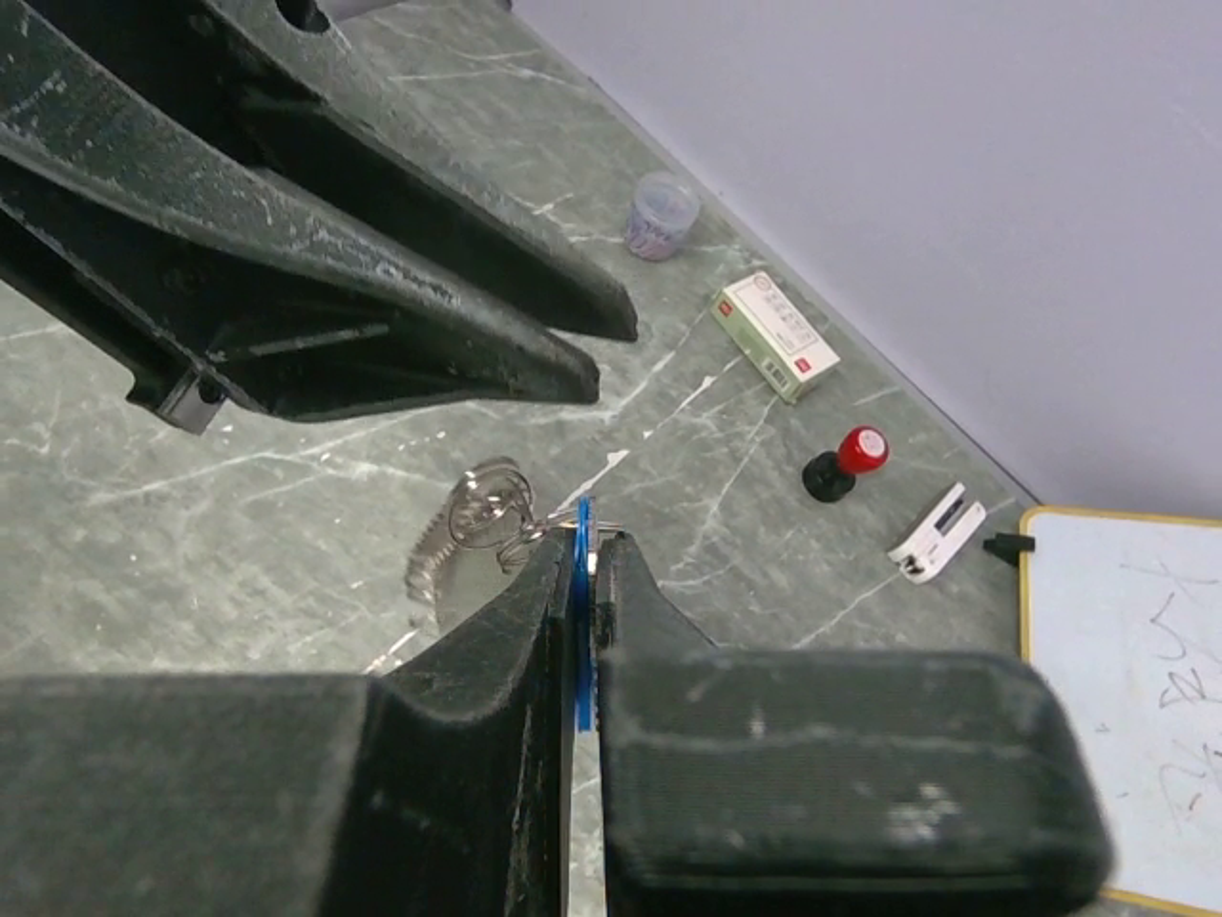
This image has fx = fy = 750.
To tow the red-and-black knob over to the tiny blue-headed key at (581, 545), which way should the robot drag it, right or left?
[A] left [B] right
A
Held up as a printed transparency and seen from its printed side, which side of the red-and-black knob would the tiny blue-headed key at (581, 545) be on, left or right?
[A] left [B] right
A
In a depth map coloured red for near and blue for far, would the tiny blue-headed key at (581, 545) be bluer than the red-and-black knob?
[A] no [B] yes
A
Cutting a taut straight cable from the camera to each object, which object, the red-and-black knob or the tiny blue-headed key at (581, 545), gets the shorter cable?
[A] the red-and-black knob [B] the tiny blue-headed key
B
To tow the white clip toward the nearer side edge of the picture, do you pull it right?
[A] no [B] yes
B
In the picture, is moving to the white clip from the centre a move away from or towards the left edge?
[A] towards [B] away from
B
